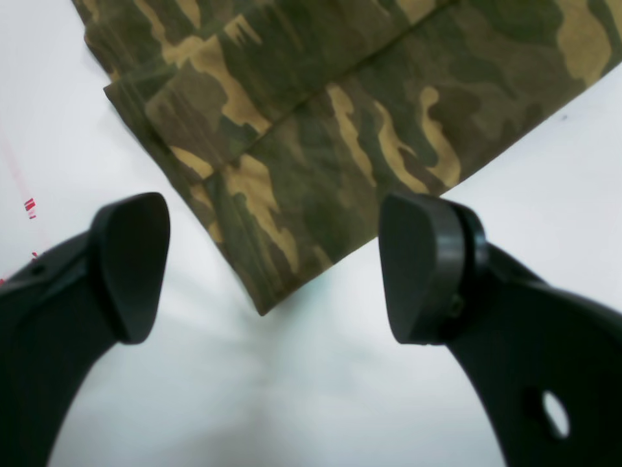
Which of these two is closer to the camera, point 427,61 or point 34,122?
point 427,61

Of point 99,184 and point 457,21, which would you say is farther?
point 99,184

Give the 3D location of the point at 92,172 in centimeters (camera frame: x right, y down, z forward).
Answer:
(-14.2, -4.0, 21.8)

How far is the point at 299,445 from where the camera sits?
172 millimetres

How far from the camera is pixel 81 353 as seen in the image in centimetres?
7.2

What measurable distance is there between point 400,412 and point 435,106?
135mm

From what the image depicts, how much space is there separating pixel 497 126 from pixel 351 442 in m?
0.151

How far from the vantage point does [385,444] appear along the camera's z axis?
0.526 feet

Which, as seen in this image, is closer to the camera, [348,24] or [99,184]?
[348,24]

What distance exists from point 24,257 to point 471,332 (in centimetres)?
28.7

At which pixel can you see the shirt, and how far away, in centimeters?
(315, 130), 17.5 centimeters

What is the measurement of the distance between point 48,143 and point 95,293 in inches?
8.66

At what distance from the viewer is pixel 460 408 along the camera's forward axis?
0.500 feet

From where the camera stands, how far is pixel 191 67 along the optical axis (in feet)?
0.557

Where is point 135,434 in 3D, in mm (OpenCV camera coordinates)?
(-106, 121, 202)

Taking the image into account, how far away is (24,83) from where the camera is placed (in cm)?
24.1

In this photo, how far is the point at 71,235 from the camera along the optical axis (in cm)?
22.2

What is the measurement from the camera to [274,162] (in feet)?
0.591
